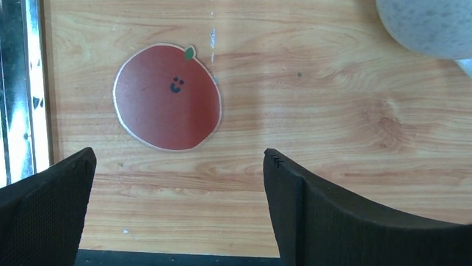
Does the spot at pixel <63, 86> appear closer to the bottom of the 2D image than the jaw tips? no
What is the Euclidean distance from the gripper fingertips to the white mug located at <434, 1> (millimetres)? 154
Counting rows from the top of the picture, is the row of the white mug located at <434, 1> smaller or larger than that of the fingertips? smaller
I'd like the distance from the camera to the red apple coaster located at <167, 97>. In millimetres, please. 250
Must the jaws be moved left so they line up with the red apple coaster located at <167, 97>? yes
